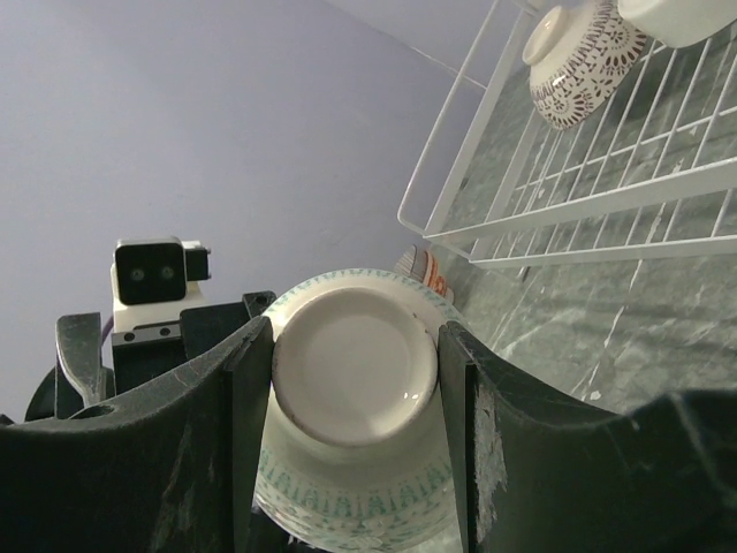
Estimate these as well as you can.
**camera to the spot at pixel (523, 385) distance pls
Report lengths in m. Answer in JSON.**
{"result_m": 0.089}

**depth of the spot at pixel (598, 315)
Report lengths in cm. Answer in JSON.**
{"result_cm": 32.5}

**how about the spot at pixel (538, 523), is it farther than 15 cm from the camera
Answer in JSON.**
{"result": false}

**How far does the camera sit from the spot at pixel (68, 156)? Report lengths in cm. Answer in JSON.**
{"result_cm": 71.3}

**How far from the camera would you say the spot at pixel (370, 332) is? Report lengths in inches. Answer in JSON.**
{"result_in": 5.9}

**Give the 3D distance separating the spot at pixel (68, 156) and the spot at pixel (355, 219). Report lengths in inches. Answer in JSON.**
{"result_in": 18.6}

